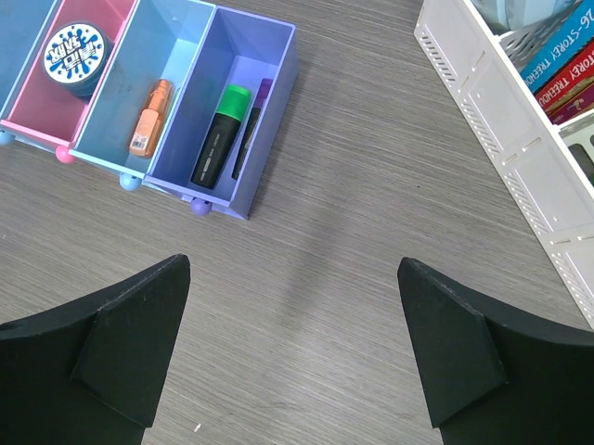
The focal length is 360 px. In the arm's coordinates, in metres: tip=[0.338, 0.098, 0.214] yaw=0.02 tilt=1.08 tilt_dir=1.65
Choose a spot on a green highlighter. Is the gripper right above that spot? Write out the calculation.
Green highlighter: at (232, 110)
Spot straight below the gripper: (317, 283)
Offset right in the image ≈ -0.081 m
Offset up in the image ≈ 0.166 m
Image right, in the arm's axes = (cos(yaw), sin(yaw)) = (cos(0.02), sin(0.02)) = (1.000, 0.020)
Image up, in the arm's axes = (-sin(yaw), cos(yaw)) = (-0.020, 1.000)
Move = offset right × image right + offset up × image up = -0.081 × (1.000, 0.020) + 0.166 × (-0.020, 1.000) = (-0.084, 0.164) m
Goal = tip + move = (0.338, 0.098) + (-0.084, 0.164) = (0.254, 0.262) m
Length of the move = √((-0.084)² + 0.164²) = 0.184 m
Lined up (within 0.02 m)? 0.184 ≥ 0.02, so no
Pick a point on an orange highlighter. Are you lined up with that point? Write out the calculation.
Orange highlighter: at (149, 127)
Spot straight below the gripper: (317, 283)
Offset right in the image ≈ -0.165 m
Offset up in the image ≈ 0.152 m
Image right, in the arm's axes = (cos(yaw), sin(yaw)) = (cos(0.02), sin(0.02)) = (1.000, 0.020)
Image up, in the arm's axes = (-sin(yaw), cos(yaw)) = (-0.020, 1.000)
Move = offset right × image right + offset up × image up = -0.165 × (1.000, 0.020) + 0.152 × (-0.020, 1.000) = (-0.168, 0.149) m
Goal = tip + move = (0.338, 0.098) + (-0.168, 0.149) = (0.170, 0.247) m
Length of the move = √((-0.168)² + 0.149²) = 0.225 m
Lined up (within 0.02 m)? 0.225 ≥ 0.02, so no
